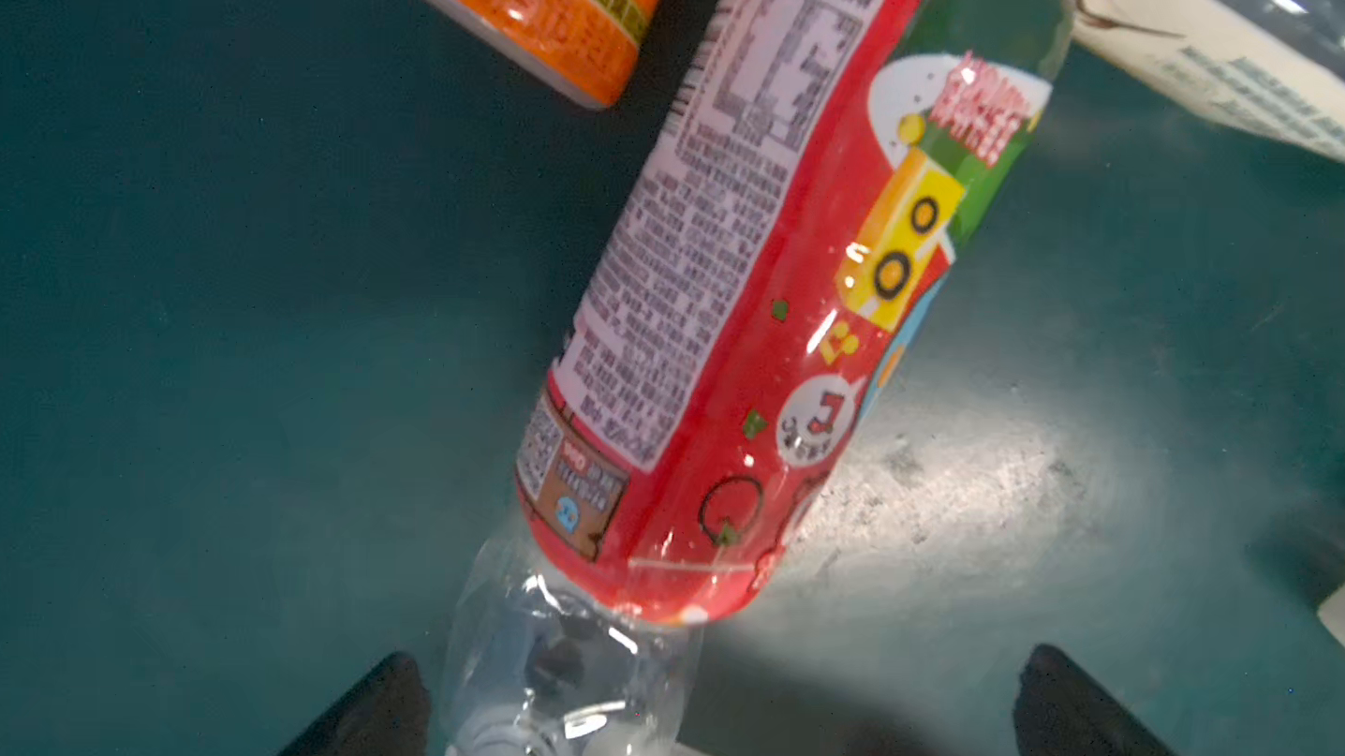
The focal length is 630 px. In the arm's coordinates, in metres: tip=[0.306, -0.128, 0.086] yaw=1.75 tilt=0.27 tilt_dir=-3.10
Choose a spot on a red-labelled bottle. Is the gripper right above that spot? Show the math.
Red-labelled bottle: at (765, 282)
Going straight down, the gripper lands at: (708, 589)
Gap right in the picture ≈ 0.008 m
Gap up in the picture ≈ 0.052 m
Picture right, in the arm's axes = (cos(yaw), sin(yaw)) = (cos(1.75), sin(1.75)) = (-0.178, 0.984)
Picture up, in the arm's axes = (-sin(yaw), cos(yaw)) = (-0.984, -0.178)
Move = gap right × picture right + gap up × picture up = 0.008 × (-0.178, 0.984) + 0.052 × (-0.984, -0.178) = (-0.053, -0.001) m
Goal = tip + move = (0.306, -0.128) + (-0.053, -0.001) = (0.253, -0.129) m
Length of the move = √((-0.053)² + (-0.001)²) = 0.053 m
Lined up (within 0.02 m)? 0.053 ≥ 0.02, so no
